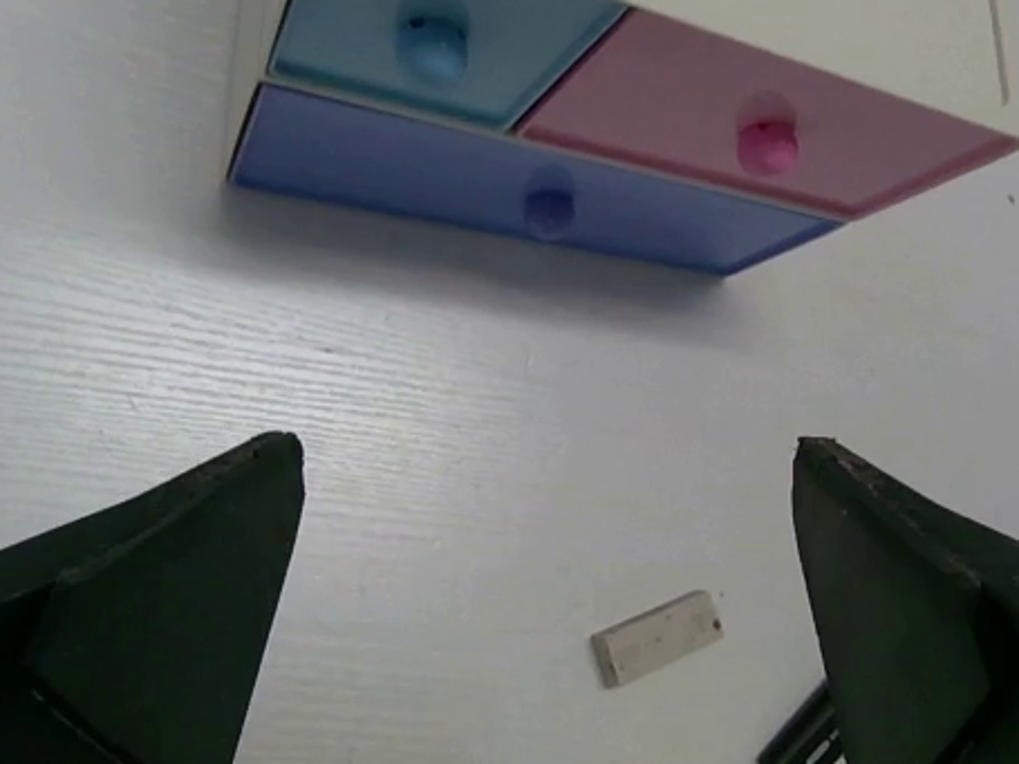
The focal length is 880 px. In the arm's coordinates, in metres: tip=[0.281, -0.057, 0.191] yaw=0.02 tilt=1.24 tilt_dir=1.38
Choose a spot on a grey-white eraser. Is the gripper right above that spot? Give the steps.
Grey-white eraser: pixel (643, 644)
Spot straight below the gripper: (291, 537)
Error right in the image ~ 0.138 m
Error up in the image ~ -0.036 m
Image right, in the arm's axes = (cos(yaw), sin(yaw)) = (cos(0.02), sin(0.02)) = (1.000, 0.020)
Image up, in the arm's axes = (-sin(yaw), cos(yaw)) = (-0.020, 1.000)
Move = error right * image right + error up * image up = 0.138 * (1.000, 0.020) + (-0.036) * (-0.020, 1.000) = (0.139, -0.033) m
Target = tip + move = (0.281, -0.057) + (0.139, -0.033) = (0.420, -0.090) m
Distance to move = sqrt(0.139**2 + (-0.033)**2) = 0.143 m
Lined up (within 0.02 m)? 0.143 >= 0.02, so no
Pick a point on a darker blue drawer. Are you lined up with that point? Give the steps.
Darker blue drawer: pixel (310, 146)
Spot straight below the gripper: (291, 537)
Error right in the image ~ -0.017 m (measured parallel to the ground, though from here the point appears right of the landing spot)
Error up in the image ~ 0.121 m
Image right, in the arm's axes = (cos(yaw), sin(yaw)) = (cos(0.02), sin(0.02)) = (1.000, 0.020)
Image up, in the arm's axes = (-sin(yaw), cos(yaw)) = (-0.020, 1.000)
Move = error right * image right + error up * image up = -0.017 * (1.000, 0.020) + 0.121 * (-0.020, 1.000) = (-0.019, 0.121) m
Target = tip + move = (0.281, -0.057) + (-0.019, 0.121) = (0.262, 0.064) m
Distance to move = sqrt((-0.019)**2 + 0.121**2) = 0.122 m
Lined up (within 0.02 m)? 0.122 >= 0.02, so no
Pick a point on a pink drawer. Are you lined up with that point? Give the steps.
Pink drawer: pixel (672, 99)
Spot straight below the gripper: (291, 537)
Error right in the image ~ 0.070 m
Error up in the image ~ 0.122 m
Image right, in the arm's axes = (cos(yaw), sin(yaw)) = (cos(0.02), sin(0.02)) = (1.000, 0.020)
Image up, in the arm's axes = (-sin(yaw), cos(yaw)) = (-0.020, 1.000)
Move = error right * image right + error up * image up = 0.070 * (1.000, 0.020) + 0.122 * (-0.020, 1.000) = (0.068, 0.123) m
Target = tip + move = (0.281, -0.057) + (0.068, 0.123) = (0.349, 0.066) m
Distance to move = sqrt(0.068**2 + 0.123**2) = 0.141 m
Lined up (within 0.02 m)? 0.141 >= 0.02, so no
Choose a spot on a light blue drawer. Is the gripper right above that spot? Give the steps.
Light blue drawer: pixel (404, 16)
Spot straight below the gripper: (291, 537)
Error right in the image ~ -0.013 m (measured parallel to the ground, though from here the point appears right of the landing spot)
Error up in the image ~ 0.119 m
Image right, in the arm's axes = (cos(yaw), sin(yaw)) = (cos(0.02), sin(0.02)) = (1.000, 0.020)
Image up, in the arm's axes = (-sin(yaw), cos(yaw)) = (-0.020, 1.000)
Move = error right * image right + error up * image up = -0.013 * (1.000, 0.020) + 0.119 * (-0.020, 1.000) = (-0.015, 0.119) m
Target = tip + move = (0.281, -0.057) + (-0.015, 0.119) = (0.266, 0.062) m
Distance to move = sqrt((-0.015)**2 + 0.119**2) = 0.120 m
Lined up (within 0.02 m)? 0.120 >= 0.02, so no
